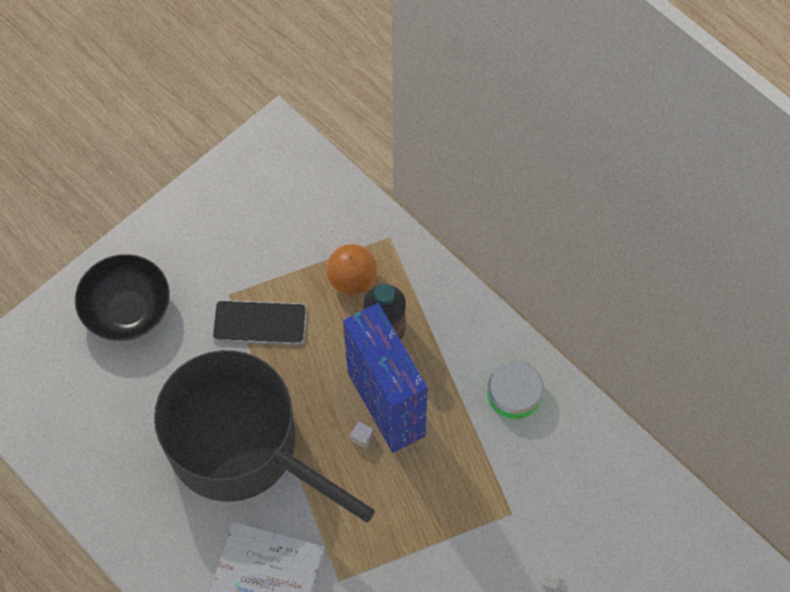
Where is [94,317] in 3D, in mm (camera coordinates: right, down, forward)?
(-468, 33, 2353)

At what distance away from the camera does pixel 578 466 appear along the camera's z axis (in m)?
2.266

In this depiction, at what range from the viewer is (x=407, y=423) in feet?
7.173

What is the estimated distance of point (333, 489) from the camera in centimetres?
211.2

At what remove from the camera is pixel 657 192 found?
2.359m

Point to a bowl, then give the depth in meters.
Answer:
[121,297], 2.378 meters

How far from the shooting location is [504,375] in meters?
2.289

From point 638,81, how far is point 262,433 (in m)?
0.763

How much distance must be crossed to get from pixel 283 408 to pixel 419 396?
28.1 cm

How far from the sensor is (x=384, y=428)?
2233 millimetres

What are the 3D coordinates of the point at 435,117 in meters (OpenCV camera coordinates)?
(0.076, -0.333, 2.820)

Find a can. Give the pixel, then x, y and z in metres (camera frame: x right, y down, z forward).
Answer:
(514, 390), at (0.181, 0.142, 2.279)

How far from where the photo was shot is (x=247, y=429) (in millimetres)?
2286

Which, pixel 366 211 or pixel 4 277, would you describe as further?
pixel 4 277

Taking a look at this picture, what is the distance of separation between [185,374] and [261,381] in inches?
4.80

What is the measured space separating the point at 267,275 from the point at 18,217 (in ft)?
3.493

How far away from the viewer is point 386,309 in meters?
2.252

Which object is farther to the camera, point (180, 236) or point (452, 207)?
point (452, 207)

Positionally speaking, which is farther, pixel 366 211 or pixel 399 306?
pixel 366 211
